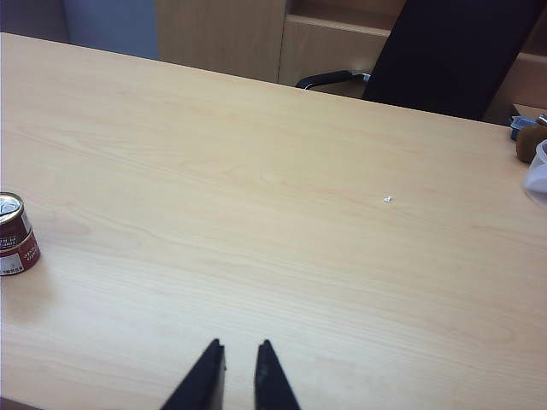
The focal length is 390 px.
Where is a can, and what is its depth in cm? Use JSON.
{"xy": [20, 251], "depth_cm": 40.6}
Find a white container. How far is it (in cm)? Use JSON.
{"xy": [534, 184], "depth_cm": 66.6}
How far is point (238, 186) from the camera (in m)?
0.597
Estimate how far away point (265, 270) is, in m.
0.464
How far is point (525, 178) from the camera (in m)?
0.690
